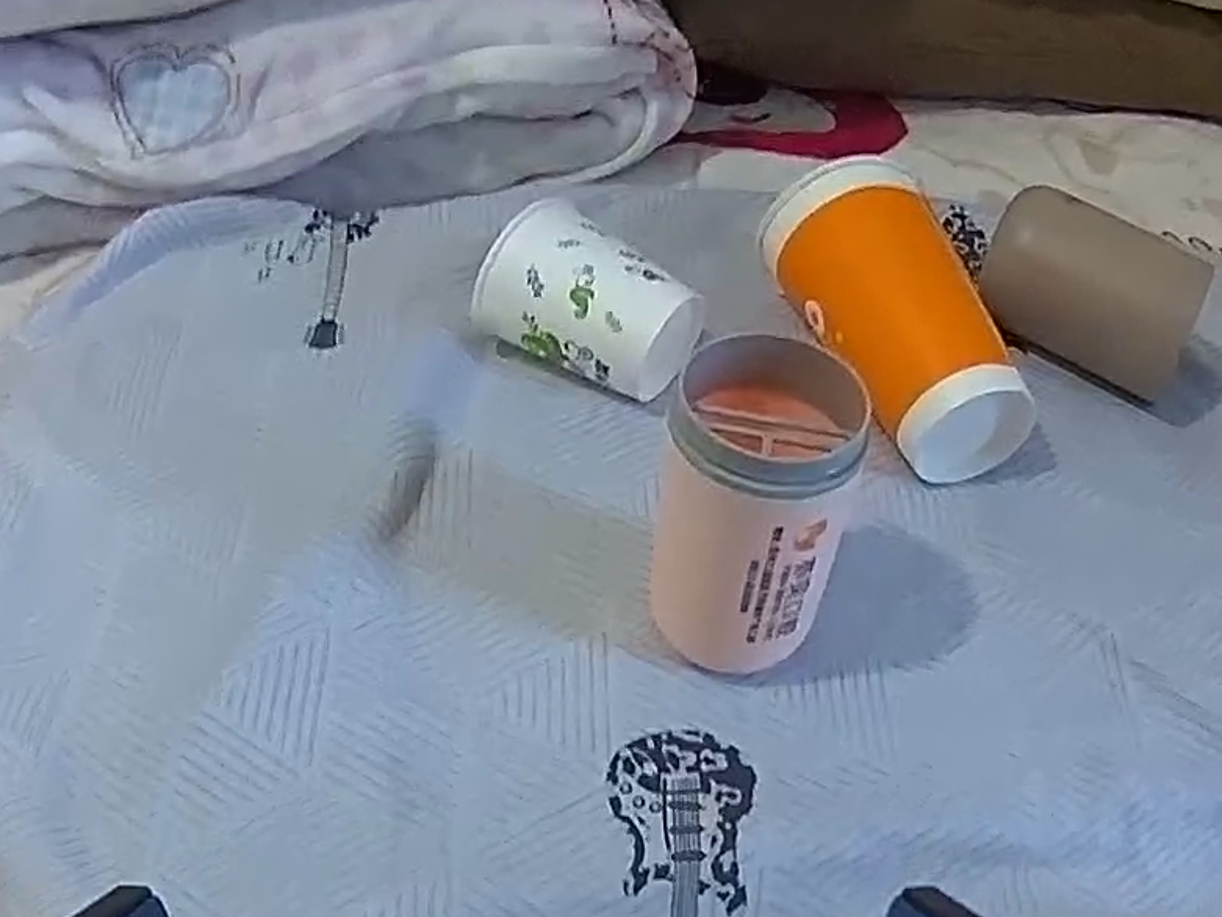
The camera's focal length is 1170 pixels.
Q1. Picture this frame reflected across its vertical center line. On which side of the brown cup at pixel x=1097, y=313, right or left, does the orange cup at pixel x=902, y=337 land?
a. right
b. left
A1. a. right

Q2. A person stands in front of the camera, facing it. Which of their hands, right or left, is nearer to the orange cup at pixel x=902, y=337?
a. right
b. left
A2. b. left

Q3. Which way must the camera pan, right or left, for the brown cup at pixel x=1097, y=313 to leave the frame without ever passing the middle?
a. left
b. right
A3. a. left

